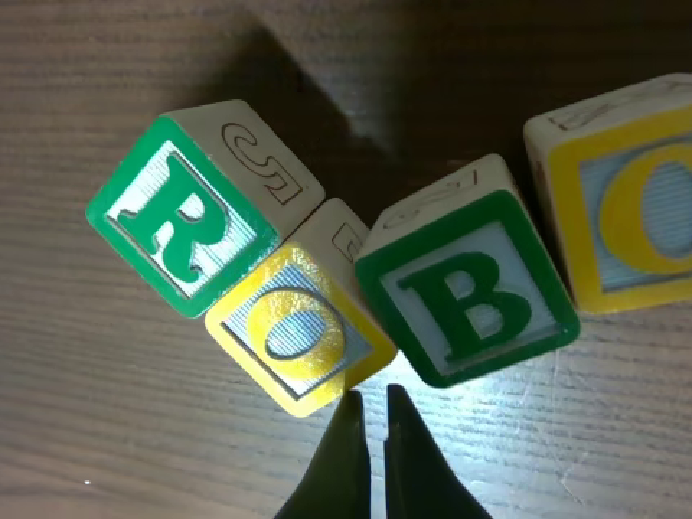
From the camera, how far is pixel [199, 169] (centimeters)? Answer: About 8.2 cm.
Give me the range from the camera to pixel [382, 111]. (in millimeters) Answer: About 100 mm.
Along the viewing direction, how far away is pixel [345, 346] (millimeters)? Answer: About 88 mm.
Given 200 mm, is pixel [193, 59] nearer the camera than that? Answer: Yes.
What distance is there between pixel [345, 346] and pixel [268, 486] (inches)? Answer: About 3.6 in.
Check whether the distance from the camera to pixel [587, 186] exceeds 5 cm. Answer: Yes.
